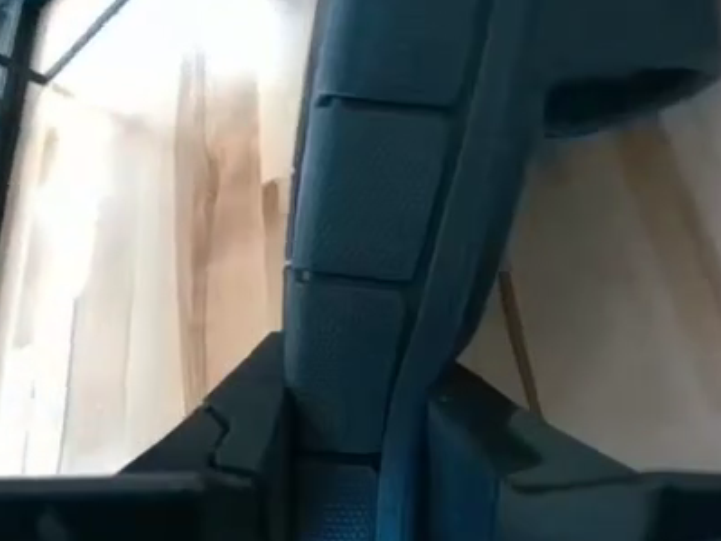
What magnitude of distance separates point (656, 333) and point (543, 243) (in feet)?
0.110

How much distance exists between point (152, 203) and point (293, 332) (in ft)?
0.744

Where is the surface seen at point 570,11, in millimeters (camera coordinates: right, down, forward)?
(29, -36, 84)

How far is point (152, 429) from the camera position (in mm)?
232

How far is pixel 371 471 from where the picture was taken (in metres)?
0.081

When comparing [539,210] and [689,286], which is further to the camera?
[539,210]

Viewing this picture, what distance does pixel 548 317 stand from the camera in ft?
0.483

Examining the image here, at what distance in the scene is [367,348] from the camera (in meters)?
0.078

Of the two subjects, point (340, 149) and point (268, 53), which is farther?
point (268, 53)

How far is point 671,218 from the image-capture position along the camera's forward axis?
0.449ft

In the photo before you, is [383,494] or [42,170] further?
[42,170]

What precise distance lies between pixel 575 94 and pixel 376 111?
0.119 feet

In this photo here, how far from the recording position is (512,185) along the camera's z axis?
81 mm

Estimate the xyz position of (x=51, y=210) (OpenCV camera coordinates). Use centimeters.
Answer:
(-20.1, -3.9, 35.8)

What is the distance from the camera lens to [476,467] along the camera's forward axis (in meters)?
0.070

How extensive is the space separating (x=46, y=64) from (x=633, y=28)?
0.483m

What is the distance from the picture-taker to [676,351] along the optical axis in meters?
0.129

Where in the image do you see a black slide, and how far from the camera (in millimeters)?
(398,232), 76 millimeters
